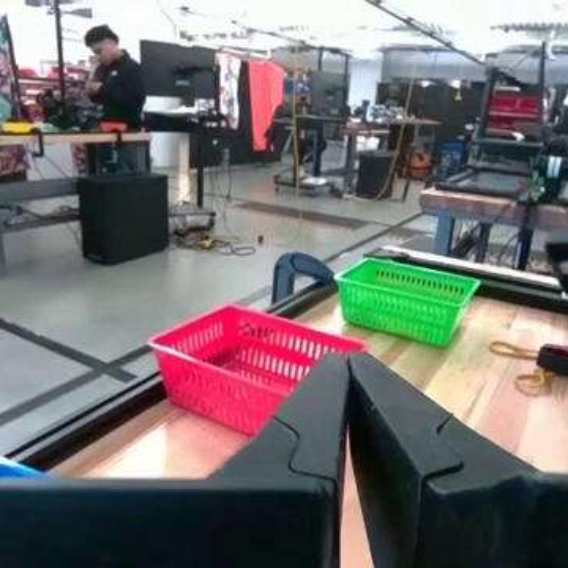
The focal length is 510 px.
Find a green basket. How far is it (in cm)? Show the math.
Pixel: (406, 300)
Opposite edges: (339, 287), (462, 313)
Apparent size = sqrt((462 - 339)^2 + (313 - 287)^2) = 126 px
True size: about 14.1 cm
Distance = focal length * true size / apparent size = 510 * 14.1 / 126 = 57.1 cm
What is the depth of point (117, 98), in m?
3.23
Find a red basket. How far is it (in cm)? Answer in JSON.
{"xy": [234, 357], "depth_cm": 48.8}
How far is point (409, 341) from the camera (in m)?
0.58
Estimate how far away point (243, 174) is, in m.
5.75
